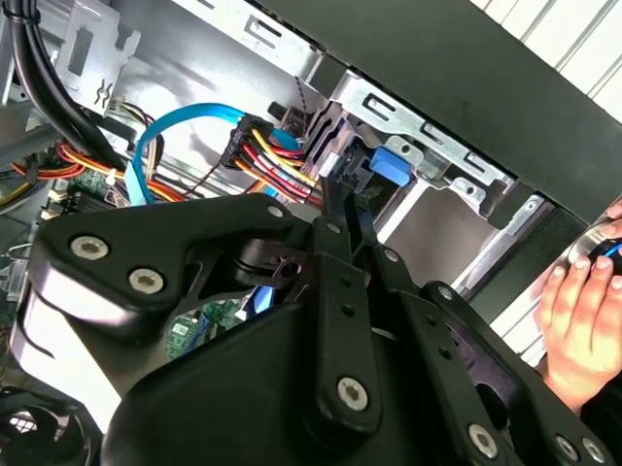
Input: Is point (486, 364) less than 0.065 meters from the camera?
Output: no
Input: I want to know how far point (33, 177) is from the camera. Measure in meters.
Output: 0.256
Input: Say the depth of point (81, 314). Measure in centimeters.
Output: 6.7
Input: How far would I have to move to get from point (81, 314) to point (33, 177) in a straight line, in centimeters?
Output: 24.4
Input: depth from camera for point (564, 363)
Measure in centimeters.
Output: 40.2
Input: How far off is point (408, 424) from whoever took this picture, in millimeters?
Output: 72
